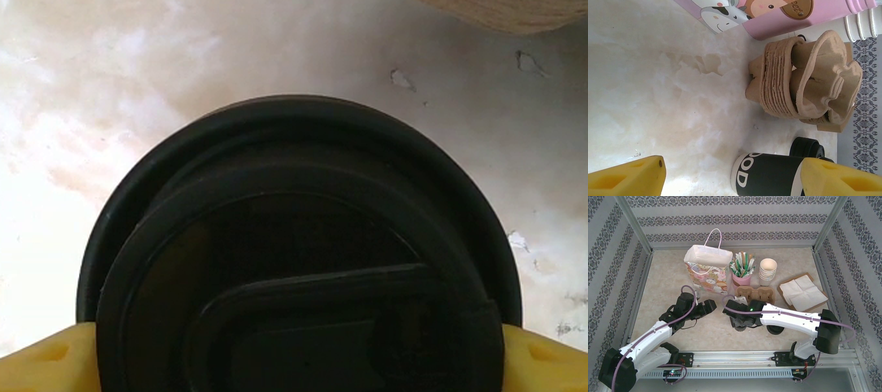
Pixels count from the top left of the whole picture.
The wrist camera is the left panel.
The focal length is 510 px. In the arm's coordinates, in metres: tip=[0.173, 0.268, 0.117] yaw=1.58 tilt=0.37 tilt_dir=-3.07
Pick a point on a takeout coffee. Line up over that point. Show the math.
Takeout coffee: pixel (294, 278)
Going straight down, the gripper lands at: (295, 358)
Error right in the picture ≈ -0.001 m
Error up in the picture ≈ 0.016 m
Picture right, in the arm's axes = (cos(yaw), sin(yaw)) = (cos(1.58), sin(1.58)) = (-0.009, 1.000)
Picture up, in the arm's axes = (-sin(yaw), cos(yaw)) = (-1.000, -0.009)
Move = error right × picture right + error up × picture up = -0.001 × (-0.009, 1.000) + 0.016 × (-1.000, -0.009) = (-0.016, -0.001) m
Goal = tip + move = (0.173, 0.268) + (-0.016, -0.001) = (0.157, 0.267) m
Distance to move = √((-0.016)² + (-0.001)²) = 0.016 m
Lined up before the move (within 0.02 m)? 0.016 < 0.02, so yes
